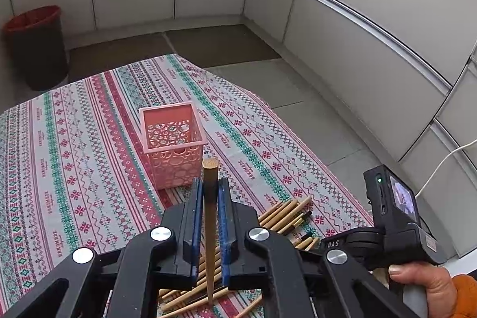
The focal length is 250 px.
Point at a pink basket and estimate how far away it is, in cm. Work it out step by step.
Pixel: (172, 136)
Edges: (169, 104), (180, 185)
Size in the image = sqrt((180 - 169)**2 + (185 - 104)**2) = 82 px
True size ~ 11.9 cm
Depth = focal length * true size / size in the image = 250 * 11.9 / 82 = 36.3 cm
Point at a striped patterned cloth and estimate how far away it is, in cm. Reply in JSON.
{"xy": [61, 162], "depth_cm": 36.9}
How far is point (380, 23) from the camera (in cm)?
61.2
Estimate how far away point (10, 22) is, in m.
0.72
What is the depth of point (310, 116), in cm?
92.0
